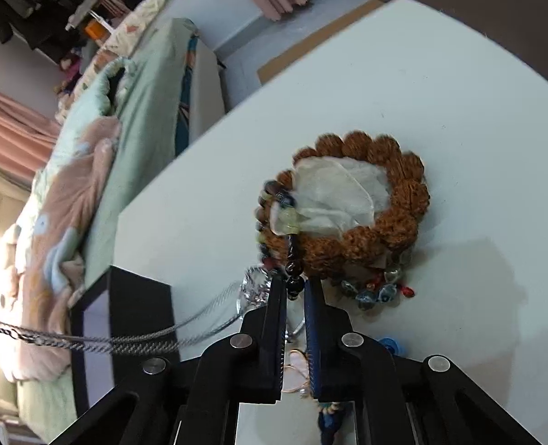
Camera distance of the sheer white pouch at (339, 192)? Answer: Approximately 13.0 cm.
the depth at the black box at (137, 311)? Answer: The camera is 18.6 cm from the black box at (137, 311).
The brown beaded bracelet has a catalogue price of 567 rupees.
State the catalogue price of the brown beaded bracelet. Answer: 567 rupees
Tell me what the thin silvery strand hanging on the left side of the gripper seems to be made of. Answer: Silver-coloured metal
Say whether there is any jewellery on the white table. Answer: Yes, there is beaded jewellery on the white table.
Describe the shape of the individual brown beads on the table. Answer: The brown beads are roughly round, with a bumpy surface.
